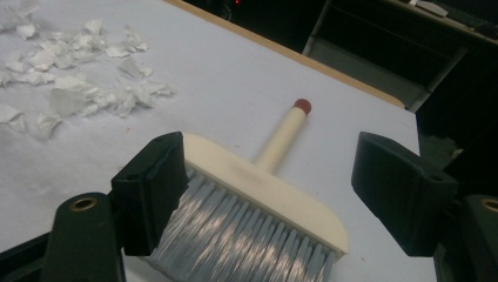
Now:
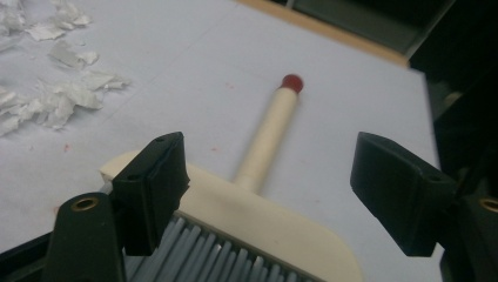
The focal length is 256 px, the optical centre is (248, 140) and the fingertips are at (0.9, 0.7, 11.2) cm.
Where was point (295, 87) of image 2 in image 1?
[305, 109]
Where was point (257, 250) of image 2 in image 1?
[268, 209]
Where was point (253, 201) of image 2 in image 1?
[268, 178]
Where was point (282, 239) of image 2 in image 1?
[288, 205]
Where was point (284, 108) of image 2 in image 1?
[295, 122]
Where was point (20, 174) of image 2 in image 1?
[96, 142]
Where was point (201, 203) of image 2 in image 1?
[230, 173]
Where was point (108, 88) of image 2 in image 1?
[159, 94]
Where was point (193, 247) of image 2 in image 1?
[218, 205]
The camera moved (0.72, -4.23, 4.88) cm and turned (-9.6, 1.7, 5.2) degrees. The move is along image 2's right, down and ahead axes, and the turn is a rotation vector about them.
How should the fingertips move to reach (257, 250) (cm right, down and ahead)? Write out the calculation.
Same point in image 1: (268, 209)
Lens distortion: small
With the camera's turn undone = (268, 209) rotated by (9.6, -1.7, -5.2) degrees = (264, 163)
Parallax in y = 163 - 250 = -87 px
Pixels from centre = 163 - 140 = 23 px
Depth = (focal length × move down - pixels from centre × move ahead) / parallax = (256 × (-4.23) - 23 × 4.88) / (-87) = (-1082.88 - 112.24) / (-87) = -1195.12 / (-87) = 13.7 cm
Right of the camera = (x - centre x) × depth / focal length = (257 - 248) × 13.7 / 256 = 0.5 cm
Down from the camera = (y - centre y) × depth / focal length = (250 - 140) × 13.7 / 256 = 5.9 cm
Offset = (right, down, depth) - fingertips = (0.5, 5.9, 13.7) - (0.9, 0.7, 11.2) = (-0.4, 5.2, 2.5) cm
Between the fingers? no
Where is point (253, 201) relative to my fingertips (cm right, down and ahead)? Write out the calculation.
Same point in image 1: (268, 178)
Lens distortion: small
With the camera's turn undone = (268, 178) rotated by (9.6, -1.7, -5.2) degrees = (262, 133)
Parallax in y = 133 - 201 = -68 px
Pixels from centre = 133 - 140 = -7 px
Depth = (focal length × move down - pixels from centre × move ahead) / parallax = (256 × (-4.23) - (-7) × 4.88) / (-68) = (-1082.88 - (-34.16)) / (-68) = -1048.72 / (-68) = 15.4 cm
Right of the camera = (x - centre x) × depth / focal length = (253 - 248) × 15.4 / 256 = 0.3 cm
Down from the camera = (y - centre y) × depth / focal length = (201 - 140) × 15.4 / 256 = 3.7 cm
Offset = (right, down, depth) - fingertips = (0.3, 3.7, 15.4) - (0.9, 0.7, 11.2) = (-0.6, 3.0, 4.2) cm
Between the fingers? no
